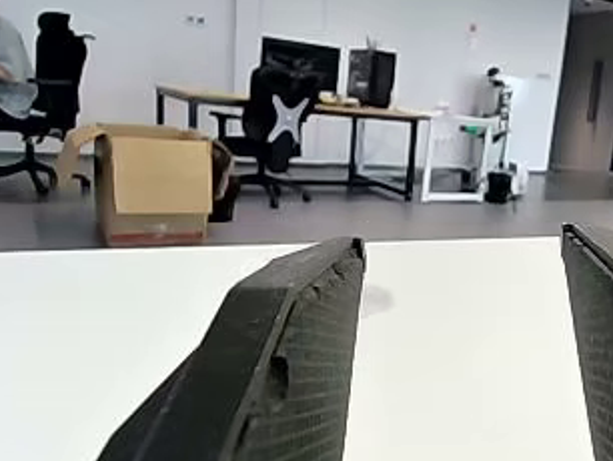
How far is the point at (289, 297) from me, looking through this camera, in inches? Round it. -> 3
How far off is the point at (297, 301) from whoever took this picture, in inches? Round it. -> 3
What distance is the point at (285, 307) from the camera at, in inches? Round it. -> 3
